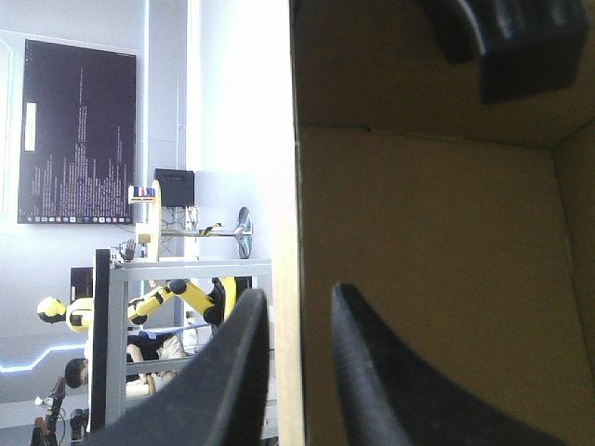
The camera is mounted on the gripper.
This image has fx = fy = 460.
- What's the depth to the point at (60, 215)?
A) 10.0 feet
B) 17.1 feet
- B) 17.1 feet
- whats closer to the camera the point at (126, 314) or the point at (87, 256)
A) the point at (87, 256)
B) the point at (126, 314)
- B) the point at (126, 314)
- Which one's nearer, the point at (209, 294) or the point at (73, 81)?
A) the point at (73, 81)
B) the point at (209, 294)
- B) the point at (209, 294)
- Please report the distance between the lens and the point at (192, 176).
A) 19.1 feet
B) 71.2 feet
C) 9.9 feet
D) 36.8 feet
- A) 19.1 feet
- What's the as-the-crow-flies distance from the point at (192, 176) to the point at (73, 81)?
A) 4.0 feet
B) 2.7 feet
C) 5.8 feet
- C) 5.8 feet
